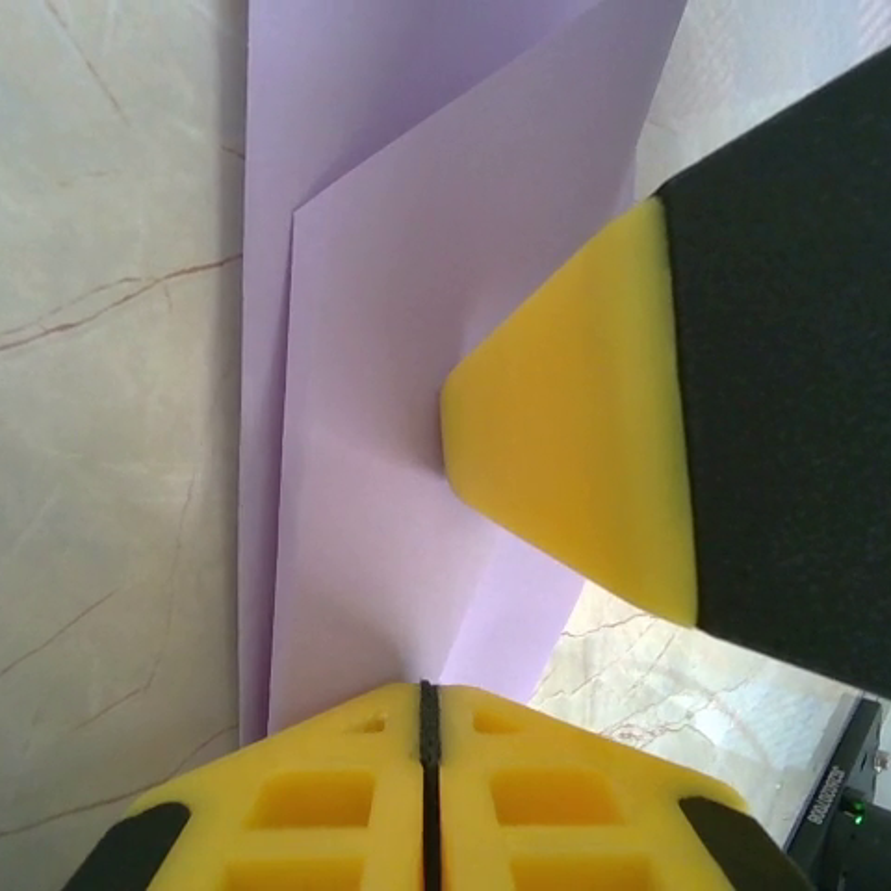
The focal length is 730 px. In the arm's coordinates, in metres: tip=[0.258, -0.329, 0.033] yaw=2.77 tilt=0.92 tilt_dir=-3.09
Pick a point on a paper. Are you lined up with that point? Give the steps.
Paper: pixel (424, 245)
Going straight down, the gripper lands at: (362, 696)
Gap right in the image ≈ 0.011 m
Gap up in the image ≈ 0.061 m
Image right, in the arm's axes = (cos(yaw), sin(yaw)) = (cos(2.77), sin(2.77)) = (-0.932, 0.363)
Image up, in the arm's axes = (-sin(yaw), cos(yaw)) = (-0.363, -0.932)
Move = gap right * image right + gap up * image up = 0.011 * (-0.932, 0.363) + 0.061 * (-0.363, -0.932) = (-0.032, -0.053) m
New position = tip + move = (0.258, -0.329) + (-0.032, -0.053) = (0.226, -0.382) m
Distance to move = sqrt((-0.032)^2 + (-0.053)^2) = 0.062 m
Lined up (within 0.02 m)? 0.062 >= 0.02, so no
